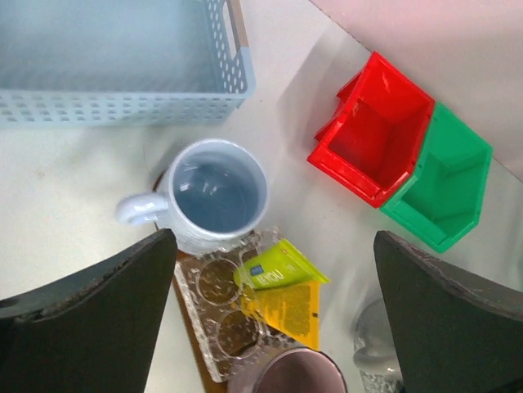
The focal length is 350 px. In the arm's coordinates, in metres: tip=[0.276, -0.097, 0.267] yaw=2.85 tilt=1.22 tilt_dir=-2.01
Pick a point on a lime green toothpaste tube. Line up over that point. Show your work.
Lime green toothpaste tube: pixel (281, 268)
Where the gripper would land: (200, 277)
Gap right in the image ≈ 0.054 m
Gap up in the image ≈ 0.005 m
Image right, in the arm's axes = (cos(yaw), sin(yaw)) = (cos(2.85), sin(2.85)) = (-0.958, 0.287)
Image up, in the arm's axes = (-sin(yaw), cos(yaw)) = (-0.287, -0.958)
Move = gap right * image right + gap up * image up = 0.054 * (-0.958, 0.287) + 0.005 * (-0.287, -0.958) = (-0.053, 0.011) m
Target = tip + move = (0.276, -0.097) + (-0.053, 0.011) = (0.223, -0.086) m
Distance to move = sqrt((-0.053)^2 + 0.011^2) = 0.054 m
Already lined up (within 0.02 m)? 0.054 >= 0.02, so no
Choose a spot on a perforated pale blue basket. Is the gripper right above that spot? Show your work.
Perforated pale blue basket: pixel (57, 63)
Where the gripper would land: (200, 277)
Gap right in the image ≈ -0.160 m
Gap up in the image ≈ 0.236 m
Image right, in the arm's axes = (cos(yaw), sin(yaw)) = (cos(2.85), sin(2.85)) = (-0.958, 0.287)
Image up, in the arm's axes = (-sin(yaw), cos(yaw)) = (-0.287, -0.958)
Move = gap right * image right + gap up * image up = -0.160 * (-0.958, 0.287) + 0.236 * (-0.287, -0.958) = (0.086, -0.272) m
Target = tip + move = (0.276, -0.097) + (0.086, -0.272) = (0.362, -0.369) m
Distance to move = sqrt(0.086^2 + (-0.272)^2) = 0.285 m
Lined up (within 0.02 m)? 0.285 >= 0.02, so no
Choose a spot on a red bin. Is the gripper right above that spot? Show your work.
Red bin: pixel (370, 138)
Where the gripper would land: (200, 277)
Gap right in the image ≈ 0.265 m
Gap up in the image ≈ 0.228 m
Image right, in the arm's axes = (cos(yaw), sin(yaw)) = (cos(2.85), sin(2.85)) = (-0.958, 0.287)
Image up, in the arm's axes = (-sin(yaw), cos(yaw)) = (-0.287, -0.958)
Move = gap right * image right + gap up * image up = 0.265 * (-0.958, 0.287) + 0.228 * (-0.287, -0.958) = (-0.319, -0.142) m
Target = tip + move = (0.276, -0.097) + (-0.319, -0.142) = (-0.043, -0.239) m
Distance to move = sqrt((-0.319)^2 + (-0.142)^2) = 0.349 m
Lined up (within 0.02 m)? 0.349 >= 0.02, so no
